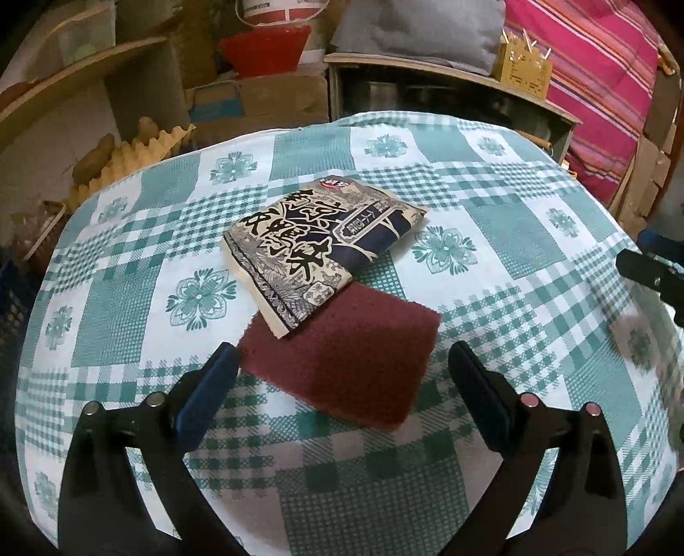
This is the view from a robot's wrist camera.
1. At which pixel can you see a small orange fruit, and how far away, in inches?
I'd need a view that shows the small orange fruit, and this one doesn't.
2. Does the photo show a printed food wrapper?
yes
